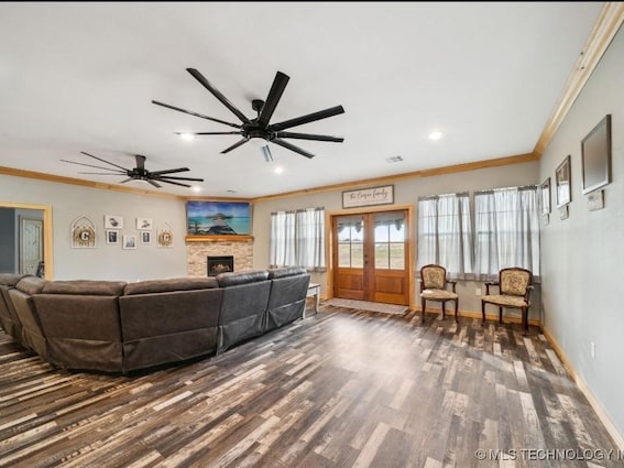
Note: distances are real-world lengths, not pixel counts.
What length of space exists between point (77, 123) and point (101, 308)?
213 centimetres

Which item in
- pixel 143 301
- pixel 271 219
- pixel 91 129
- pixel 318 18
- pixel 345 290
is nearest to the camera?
pixel 318 18

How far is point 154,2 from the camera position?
1.56 meters

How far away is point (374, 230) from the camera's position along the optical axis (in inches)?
227

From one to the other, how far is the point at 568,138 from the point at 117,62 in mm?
4180

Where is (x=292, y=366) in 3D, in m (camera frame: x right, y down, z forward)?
(-0.21, 1.45, 2.91)

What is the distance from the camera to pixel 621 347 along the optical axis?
5.50ft

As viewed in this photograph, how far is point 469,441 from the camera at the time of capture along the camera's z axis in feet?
5.66

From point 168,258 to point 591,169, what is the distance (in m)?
8.02

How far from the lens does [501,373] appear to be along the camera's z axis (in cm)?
257

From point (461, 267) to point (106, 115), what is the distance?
5.43 meters

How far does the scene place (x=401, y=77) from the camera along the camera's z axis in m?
2.16

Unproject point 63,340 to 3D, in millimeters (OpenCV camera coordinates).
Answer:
(-2575, 1113, 2868)

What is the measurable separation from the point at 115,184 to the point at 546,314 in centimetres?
844

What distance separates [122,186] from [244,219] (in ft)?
9.60

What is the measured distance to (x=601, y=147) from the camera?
1.85 metres

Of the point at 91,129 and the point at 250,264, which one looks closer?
the point at 91,129

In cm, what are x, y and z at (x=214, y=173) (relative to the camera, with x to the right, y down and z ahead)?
(-190, -118, 526)

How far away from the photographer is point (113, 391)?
8.18ft

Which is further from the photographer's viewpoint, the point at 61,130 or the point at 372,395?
the point at 61,130

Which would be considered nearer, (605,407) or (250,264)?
(605,407)

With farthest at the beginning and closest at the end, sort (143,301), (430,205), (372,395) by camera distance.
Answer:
(430,205) > (143,301) > (372,395)

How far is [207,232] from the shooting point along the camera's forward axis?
758 centimetres
